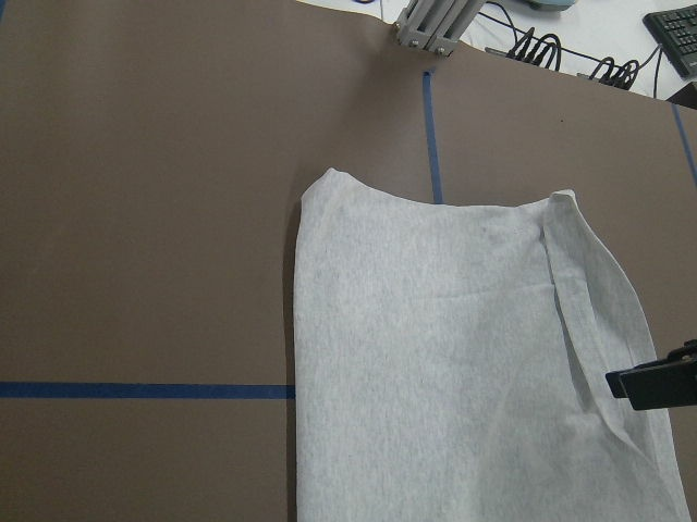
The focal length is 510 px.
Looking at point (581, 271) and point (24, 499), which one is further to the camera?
point (581, 271)

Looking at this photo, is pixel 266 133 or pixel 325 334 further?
pixel 266 133

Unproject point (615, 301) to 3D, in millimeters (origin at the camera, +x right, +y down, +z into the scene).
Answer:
(267, 38, 506)

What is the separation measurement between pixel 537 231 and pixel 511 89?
7.38 inches

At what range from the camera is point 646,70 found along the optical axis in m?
0.92

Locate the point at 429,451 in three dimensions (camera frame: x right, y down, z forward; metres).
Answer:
(0.064, 0.149, 0.401)

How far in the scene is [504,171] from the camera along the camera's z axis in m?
0.55

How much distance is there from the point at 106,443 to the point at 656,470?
46.3 cm

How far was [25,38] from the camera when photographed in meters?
0.41

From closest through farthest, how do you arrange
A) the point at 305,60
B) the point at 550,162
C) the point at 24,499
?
the point at 24,499
the point at 305,60
the point at 550,162

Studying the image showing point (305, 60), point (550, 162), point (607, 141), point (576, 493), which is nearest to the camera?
point (576, 493)

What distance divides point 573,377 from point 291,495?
280 mm

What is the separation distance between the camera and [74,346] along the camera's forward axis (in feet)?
1.13

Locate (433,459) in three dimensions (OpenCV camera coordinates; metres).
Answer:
(0.067, 0.154, 0.399)

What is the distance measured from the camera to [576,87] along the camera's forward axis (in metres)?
0.64

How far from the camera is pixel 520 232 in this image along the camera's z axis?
516 millimetres

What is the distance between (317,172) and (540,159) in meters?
0.27

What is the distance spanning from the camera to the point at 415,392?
41.6 cm

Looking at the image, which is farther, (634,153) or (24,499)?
(634,153)

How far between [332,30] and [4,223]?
0.36m

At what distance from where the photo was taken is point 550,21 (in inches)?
34.31

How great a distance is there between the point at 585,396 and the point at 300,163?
33.9 cm

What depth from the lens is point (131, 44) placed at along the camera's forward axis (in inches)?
17.60
